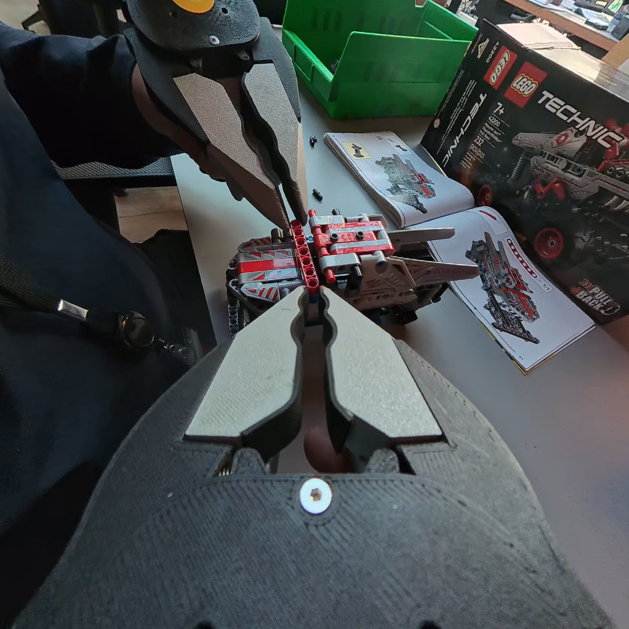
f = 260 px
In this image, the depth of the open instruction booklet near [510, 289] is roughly 28.9 cm.
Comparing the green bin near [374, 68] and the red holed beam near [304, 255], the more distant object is the green bin.
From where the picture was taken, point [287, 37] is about 43.8 cm away.
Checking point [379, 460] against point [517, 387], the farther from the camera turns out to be point [517, 387].
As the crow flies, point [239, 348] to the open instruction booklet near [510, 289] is 31.4 cm.
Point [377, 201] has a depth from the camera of 32.9 cm.
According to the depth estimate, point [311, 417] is 19.1 cm from the camera.
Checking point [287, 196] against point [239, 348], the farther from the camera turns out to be point [287, 196].
